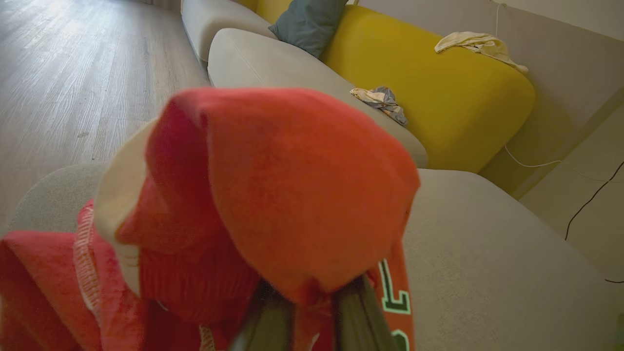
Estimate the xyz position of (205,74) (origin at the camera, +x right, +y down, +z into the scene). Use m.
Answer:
(-0.634, -0.609, 1.444)

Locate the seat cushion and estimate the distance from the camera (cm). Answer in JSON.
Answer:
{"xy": [487, 272], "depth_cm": 35.3}

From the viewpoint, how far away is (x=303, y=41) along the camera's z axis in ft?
4.12

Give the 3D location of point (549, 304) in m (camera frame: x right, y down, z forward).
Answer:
(0.364, 0.197, 0.350)

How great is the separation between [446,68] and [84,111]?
1.29m

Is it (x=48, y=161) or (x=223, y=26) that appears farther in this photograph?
(x=223, y=26)

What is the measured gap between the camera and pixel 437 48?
0.86 m

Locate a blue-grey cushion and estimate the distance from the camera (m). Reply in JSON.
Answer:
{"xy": [307, 22], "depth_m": 1.251}

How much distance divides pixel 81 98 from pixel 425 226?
4.047 ft

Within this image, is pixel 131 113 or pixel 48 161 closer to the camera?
pixel 48 161

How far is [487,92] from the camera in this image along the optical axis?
0.73 m

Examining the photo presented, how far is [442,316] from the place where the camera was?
262mm

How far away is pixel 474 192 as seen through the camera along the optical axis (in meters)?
0.58

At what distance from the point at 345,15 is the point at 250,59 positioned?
0.66m

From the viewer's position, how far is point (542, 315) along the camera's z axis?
32.6 cm

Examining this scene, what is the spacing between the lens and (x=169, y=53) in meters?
1.50

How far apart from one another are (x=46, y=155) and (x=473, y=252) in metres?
1.05

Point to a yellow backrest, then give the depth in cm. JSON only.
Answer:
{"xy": [428, 87], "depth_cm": 85.7}

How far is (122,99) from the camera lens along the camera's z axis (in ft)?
3.19

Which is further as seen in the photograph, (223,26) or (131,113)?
(223,26)
